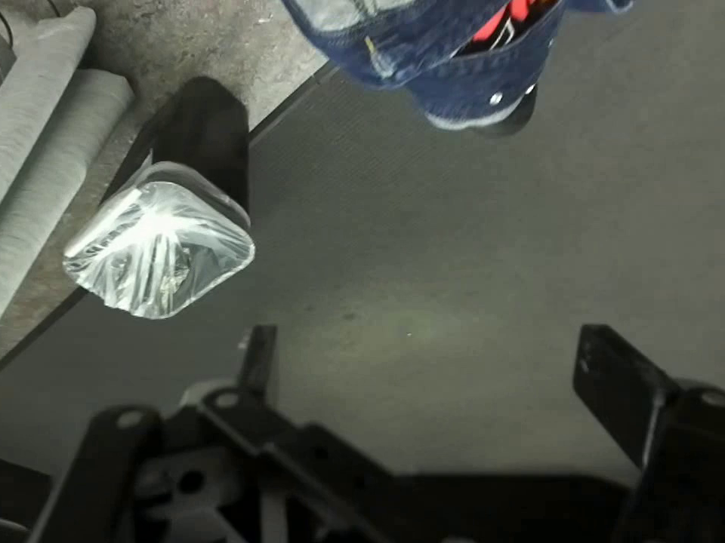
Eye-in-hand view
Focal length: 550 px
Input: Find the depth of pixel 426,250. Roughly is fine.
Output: Maybe 209 cm.
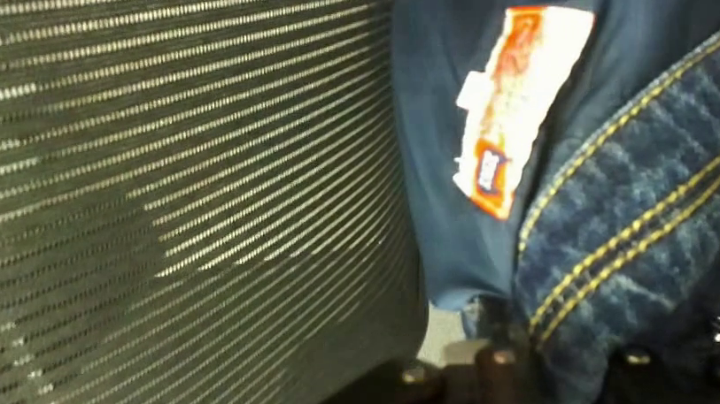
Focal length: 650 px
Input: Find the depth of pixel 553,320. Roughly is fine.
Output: Maybe 13 cm.
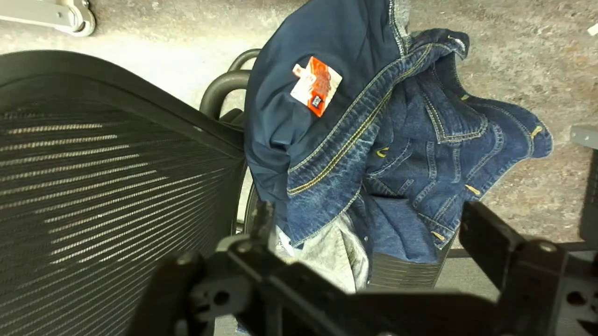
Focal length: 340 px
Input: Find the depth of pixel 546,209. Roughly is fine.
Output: Maybe 106 cm.
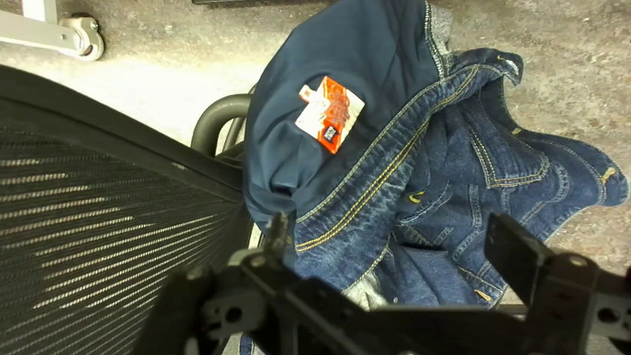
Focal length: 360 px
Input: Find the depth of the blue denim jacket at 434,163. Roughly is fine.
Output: Maybe 32 cm.
